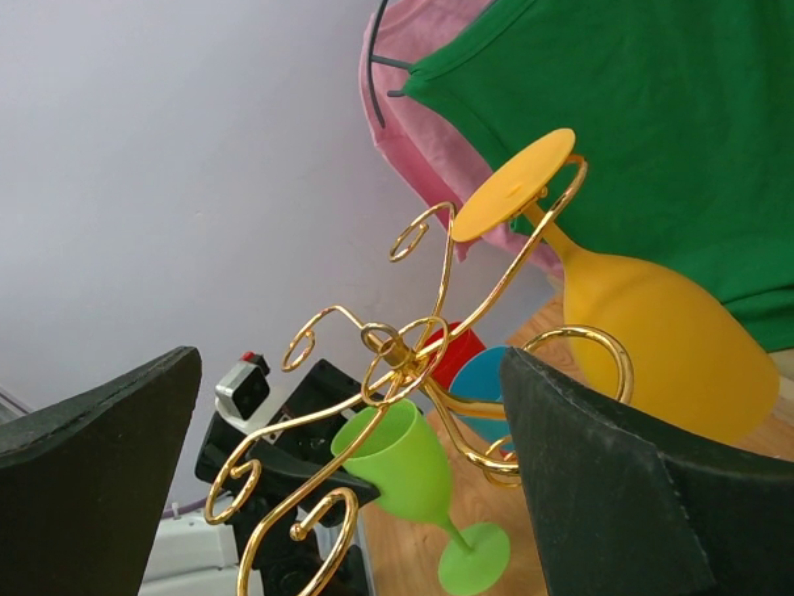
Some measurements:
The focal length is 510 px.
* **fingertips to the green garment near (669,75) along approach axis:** 34.7cm
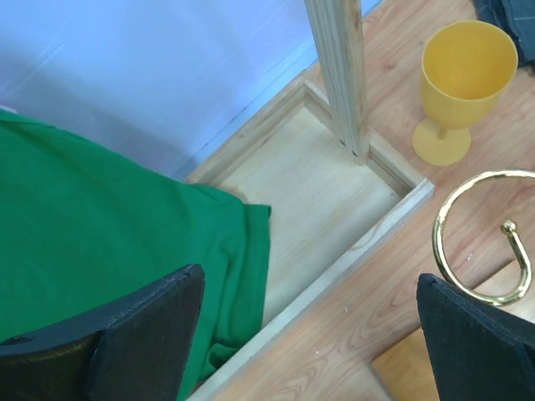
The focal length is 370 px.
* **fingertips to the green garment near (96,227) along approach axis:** 12.9cm
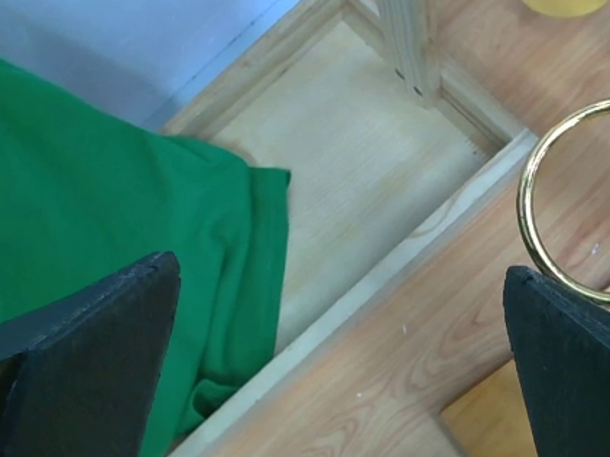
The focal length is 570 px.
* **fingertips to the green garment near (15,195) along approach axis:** 12.7cm
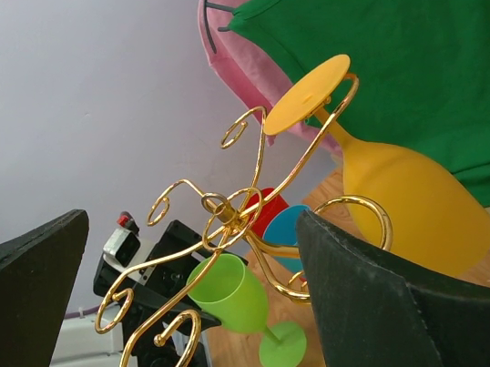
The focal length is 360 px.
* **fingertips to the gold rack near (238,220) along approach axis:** 5.5cm
